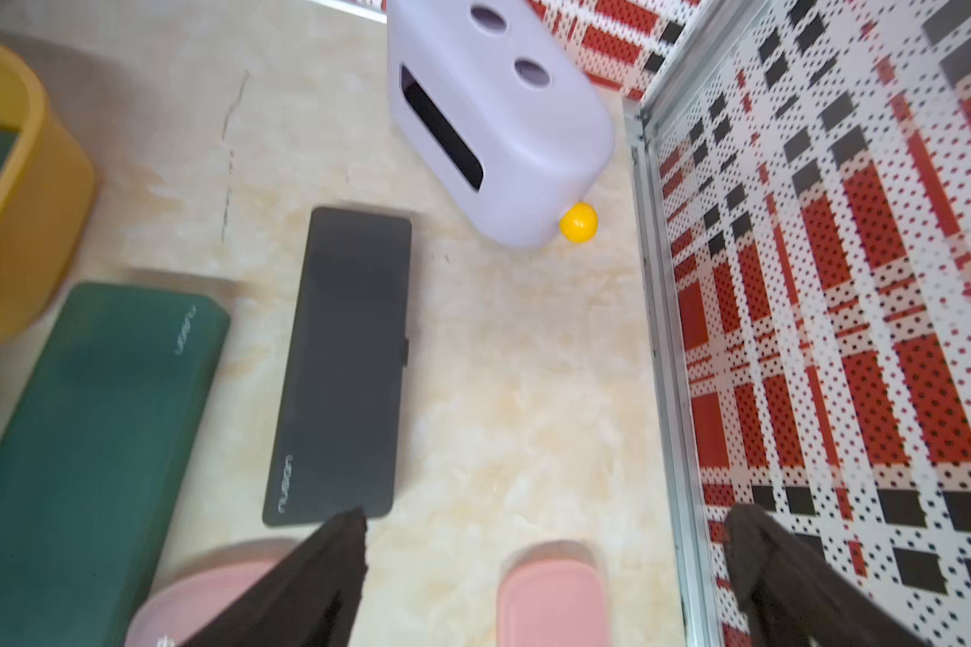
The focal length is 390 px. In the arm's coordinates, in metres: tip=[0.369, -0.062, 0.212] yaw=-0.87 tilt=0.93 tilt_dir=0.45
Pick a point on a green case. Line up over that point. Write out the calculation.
Green case: at (85, 472)
Going straight down, the gripper lands at: (450, 519)
Error right in the image ≈ -0.191 m
Error up in the image ≈ 0.020 m
Image right, in the arm's axes = (cos(yaw), sin(yaw)) = (cos(-0.87), sin(-0.87)) = (0.645, -0.764)
Image up, in the arm's axes = (-sin(yaw), cos(yaw)) = (0.764, 0.645)
Move = error right * image right + error up * image up = -0.191 * (0.645, -0.764) + 0.020 * (0.764, 0.645) = (-0.108, 0.159) m
Goal = tip + move = (0.369, -0.062) + (-0.108, 0.159) = (0.261, 0.097) m
Length of the move = sqrt((-0.108)^2 + 0.159^2) = 0.192 m
Lined up already (within 0.02 m)? 0.192 >= 0.02, so no
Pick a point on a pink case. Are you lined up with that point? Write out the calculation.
Pink case: at (552, 608)
Going straight down, the gripper lands at: (450, 519)
Error right in the image ≈ 0.073 m
Error up in the image ≈ -0.050 m
Image right, in the arm's axes = (cos(yaw), sin(yaw)) = (cos(-0.87), sin(-0.87)) = (0.645, -0.764)
Image up, in the arm's axes = (-sin(yaw), cos(yaw)) = (0.764, 0.645)
Move = error right * image right + error up * image up = 0.073 * (0.645, -0.764) + (-0.050) * (0.764, 0.645) = (0.009, -0.088) m
Goal = tip + move = (0.369, -0.062) + (0.009, -0.088) = (0.378, -0.150) m
Length of the move = sqrt(0.009^2 + (-0.088)^2) = 0.088 m
Lined up (within 0.02 m)? 0.088 >= 0.02, so no
